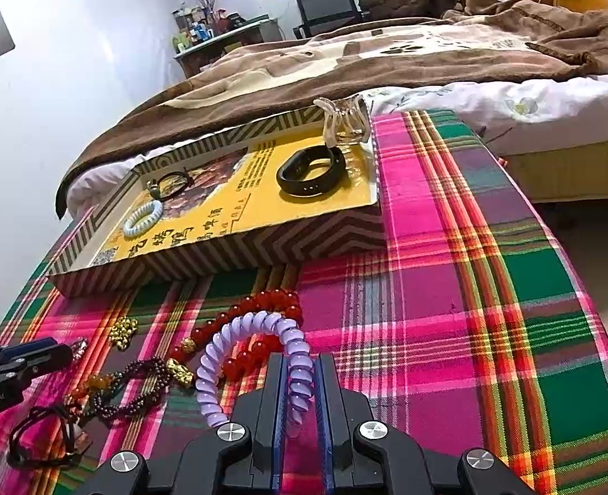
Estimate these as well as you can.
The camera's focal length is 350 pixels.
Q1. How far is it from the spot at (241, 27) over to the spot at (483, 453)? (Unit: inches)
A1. About 108.1 in, straight-line.

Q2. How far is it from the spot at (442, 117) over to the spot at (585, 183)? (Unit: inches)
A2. About 18.3 in, straight-line.

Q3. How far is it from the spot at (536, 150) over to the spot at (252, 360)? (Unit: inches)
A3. About 24.7 in, straight-line.

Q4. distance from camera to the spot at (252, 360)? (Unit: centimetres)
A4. Roughly 17.6 cm.

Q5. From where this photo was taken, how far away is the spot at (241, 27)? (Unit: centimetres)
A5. Its depth is about 216.8 cm.

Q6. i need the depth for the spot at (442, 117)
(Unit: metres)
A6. 0.349 m.

